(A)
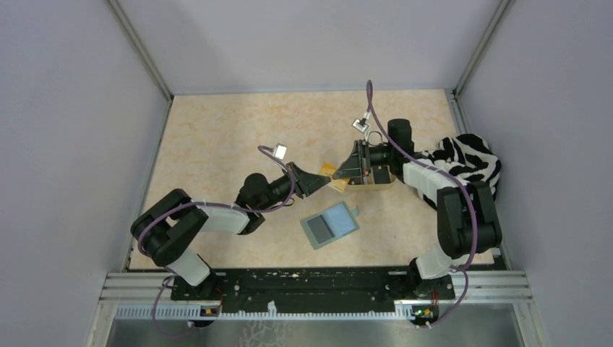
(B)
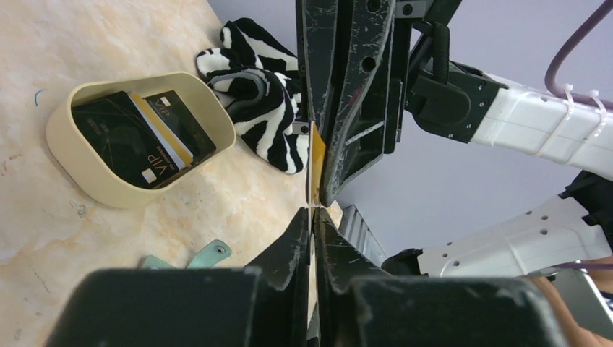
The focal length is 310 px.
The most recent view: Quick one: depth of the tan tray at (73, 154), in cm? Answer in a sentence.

The range from the camera to the tan tray at (73, 154) is 22.5 cm.

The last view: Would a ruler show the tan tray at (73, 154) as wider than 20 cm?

no

